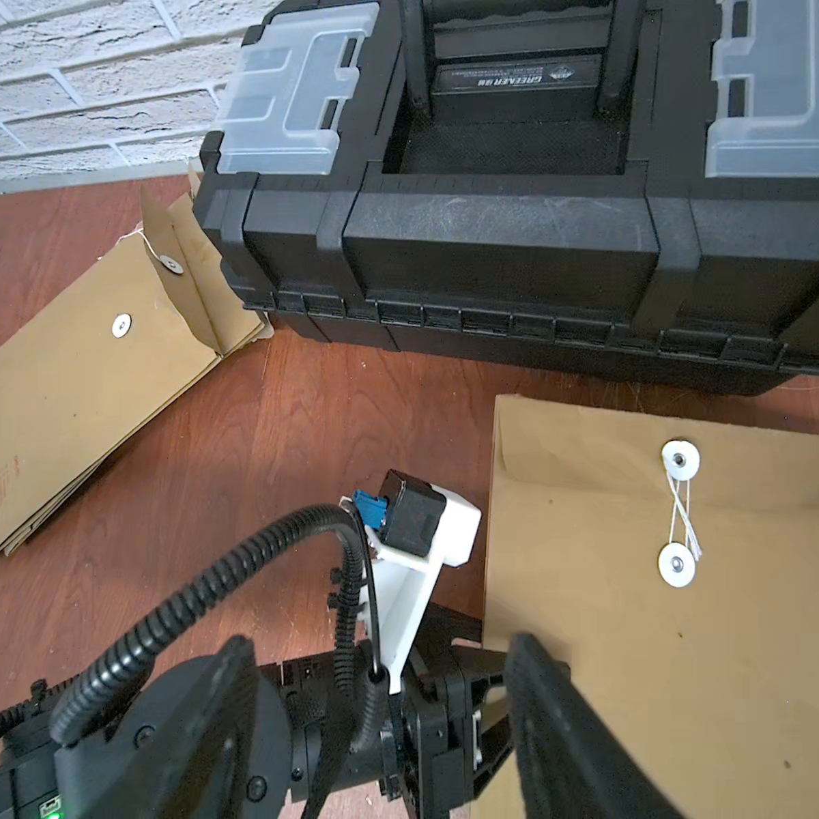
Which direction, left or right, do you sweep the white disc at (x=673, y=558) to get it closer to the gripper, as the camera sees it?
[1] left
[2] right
[1]
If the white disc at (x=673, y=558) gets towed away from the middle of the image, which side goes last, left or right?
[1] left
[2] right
[1]
